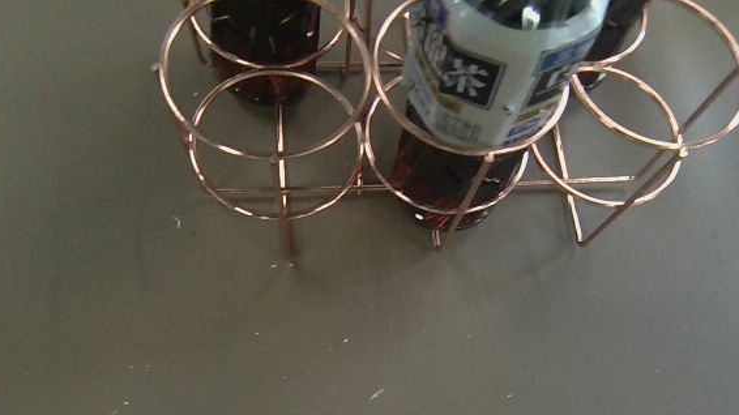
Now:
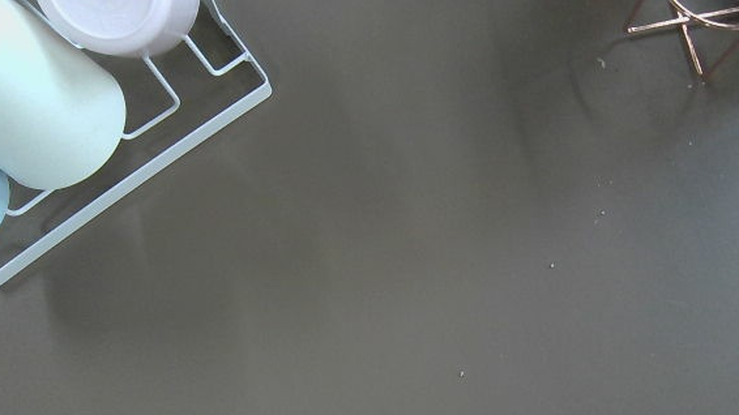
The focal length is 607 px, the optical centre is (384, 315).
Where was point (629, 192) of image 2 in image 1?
[166, 382]
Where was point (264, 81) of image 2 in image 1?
out of view
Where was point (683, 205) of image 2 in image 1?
[227, 408]
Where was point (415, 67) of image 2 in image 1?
out of view
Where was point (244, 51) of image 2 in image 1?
out of view
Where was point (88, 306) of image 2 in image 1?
out of view
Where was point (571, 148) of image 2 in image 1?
[110, 317]
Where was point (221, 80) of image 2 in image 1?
out of view
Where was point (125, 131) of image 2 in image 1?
out of view
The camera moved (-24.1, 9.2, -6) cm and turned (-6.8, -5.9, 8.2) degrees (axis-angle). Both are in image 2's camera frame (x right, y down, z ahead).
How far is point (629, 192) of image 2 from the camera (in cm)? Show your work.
In image 1: (166, 382)
Lens distortion: small
With the camera's turn undone = (166, 382) rotated by (6.8, 5.9, -8.2) degrees = (242, 334)
Parallax in x = 242 − 629 = -387 px
Pixels from centre = 242 − 384 = -142 px
Depth = (focal length × move right − pixels from centre × move ahead) / parallax = (607 × (-24.1) − (-142) × (-6)) / (-387) = (-14628.7 − 852) / (-387) = -15480.7 / (-387) = 40.0 cm
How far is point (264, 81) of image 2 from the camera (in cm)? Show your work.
In image 1: out of view, so can't triangulate
Estimated depth ≈ 41.4 cm
